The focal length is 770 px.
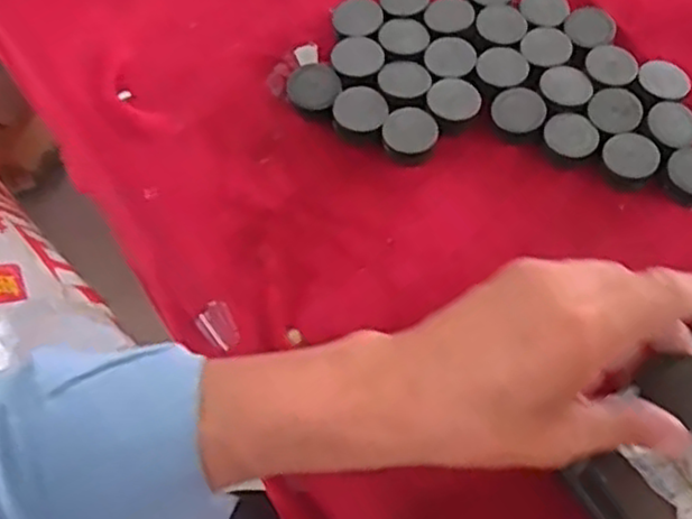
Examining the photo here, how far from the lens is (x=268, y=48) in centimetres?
50.9

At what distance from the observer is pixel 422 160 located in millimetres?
458

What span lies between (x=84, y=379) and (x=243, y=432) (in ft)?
0.256

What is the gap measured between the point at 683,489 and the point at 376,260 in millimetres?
198

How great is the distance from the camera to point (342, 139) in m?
0.470

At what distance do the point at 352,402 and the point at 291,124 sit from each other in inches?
8.85

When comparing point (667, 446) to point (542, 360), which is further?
point (667, 446)

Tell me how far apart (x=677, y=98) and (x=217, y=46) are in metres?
0.303

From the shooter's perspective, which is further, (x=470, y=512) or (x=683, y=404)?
(x=470, y=512)

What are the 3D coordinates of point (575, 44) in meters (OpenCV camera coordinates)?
(0.149, -0.140, 0.477)

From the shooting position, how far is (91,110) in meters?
0.506

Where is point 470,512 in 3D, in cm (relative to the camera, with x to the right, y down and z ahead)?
(5.9, 11.7, 36.4)

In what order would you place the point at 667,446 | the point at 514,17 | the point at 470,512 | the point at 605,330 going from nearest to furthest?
1. the point at 605,330
2. the point at 667,446
3. the point at 470,512
4. the point at 514,17

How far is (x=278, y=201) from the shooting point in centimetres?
46.3

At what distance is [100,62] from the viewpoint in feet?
1.707

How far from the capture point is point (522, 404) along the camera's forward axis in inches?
11.28

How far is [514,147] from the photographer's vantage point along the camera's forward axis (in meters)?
0.456

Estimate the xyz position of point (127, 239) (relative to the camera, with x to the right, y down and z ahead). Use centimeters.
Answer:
(-12.4, -1.3, 46.2)

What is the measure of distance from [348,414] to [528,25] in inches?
11.89

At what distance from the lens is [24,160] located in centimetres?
136.1

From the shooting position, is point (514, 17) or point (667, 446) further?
point (514, 17)

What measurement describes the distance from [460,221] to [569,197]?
0.068 meters

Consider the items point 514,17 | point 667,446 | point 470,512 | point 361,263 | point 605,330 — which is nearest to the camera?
point 605,330
